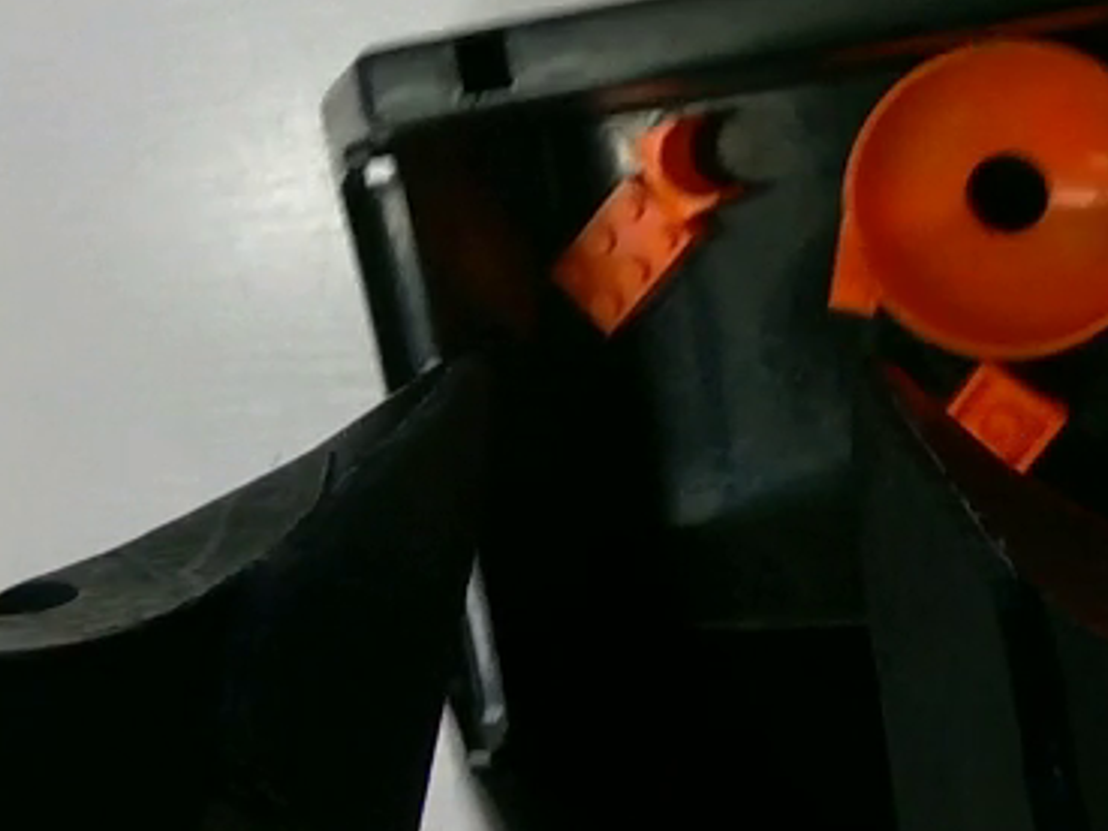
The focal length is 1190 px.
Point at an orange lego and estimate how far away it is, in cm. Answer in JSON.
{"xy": [1016, 420], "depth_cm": 19.1}
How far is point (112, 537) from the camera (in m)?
0.264
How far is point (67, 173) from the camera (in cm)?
25.2
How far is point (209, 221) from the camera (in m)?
0.243
